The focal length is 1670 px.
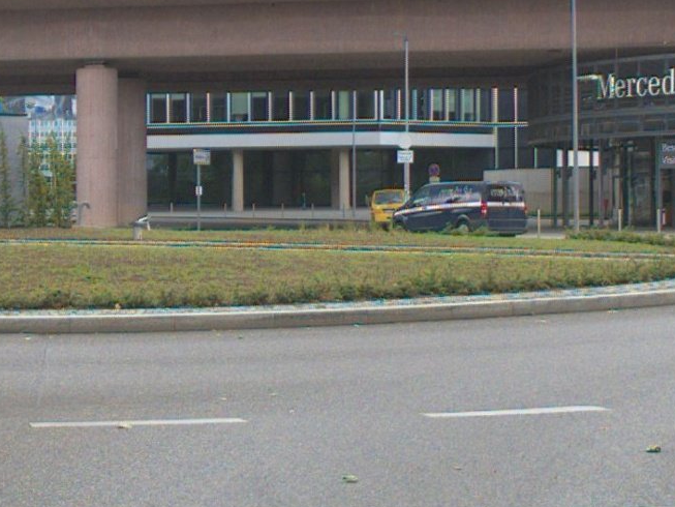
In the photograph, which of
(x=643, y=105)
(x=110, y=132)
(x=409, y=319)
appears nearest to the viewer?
(x=409, y=319)

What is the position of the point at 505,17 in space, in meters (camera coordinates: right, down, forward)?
(7.52, -10.11, 75.49)

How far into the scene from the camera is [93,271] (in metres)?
23.0

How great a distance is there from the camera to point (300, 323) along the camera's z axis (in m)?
19.5

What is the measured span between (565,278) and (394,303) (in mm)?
3781

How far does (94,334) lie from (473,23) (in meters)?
59.2

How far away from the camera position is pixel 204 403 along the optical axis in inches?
512

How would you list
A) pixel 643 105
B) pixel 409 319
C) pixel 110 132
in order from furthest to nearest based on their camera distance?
pixel 110 132, pixel 643 105, pixel 409 319

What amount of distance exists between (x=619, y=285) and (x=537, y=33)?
5191cm

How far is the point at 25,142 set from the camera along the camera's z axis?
114ft

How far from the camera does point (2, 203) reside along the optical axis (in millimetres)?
35072

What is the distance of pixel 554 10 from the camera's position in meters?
75.1

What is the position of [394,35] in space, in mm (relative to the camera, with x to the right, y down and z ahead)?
(2570, -9467, 76254)

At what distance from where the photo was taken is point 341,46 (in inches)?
3023

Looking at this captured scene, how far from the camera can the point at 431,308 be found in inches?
801

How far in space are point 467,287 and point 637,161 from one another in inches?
2325

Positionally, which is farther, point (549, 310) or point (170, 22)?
point (170, 22)

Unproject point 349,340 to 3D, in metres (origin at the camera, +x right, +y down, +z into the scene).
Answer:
(0.12, 0.89, 17.93)

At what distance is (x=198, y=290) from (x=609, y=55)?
58675 mm

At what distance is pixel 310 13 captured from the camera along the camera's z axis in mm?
76970

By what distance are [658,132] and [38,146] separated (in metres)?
42.7

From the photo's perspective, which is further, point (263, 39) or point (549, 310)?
point (263, 39)

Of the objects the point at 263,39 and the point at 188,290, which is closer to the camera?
the point at 188,290
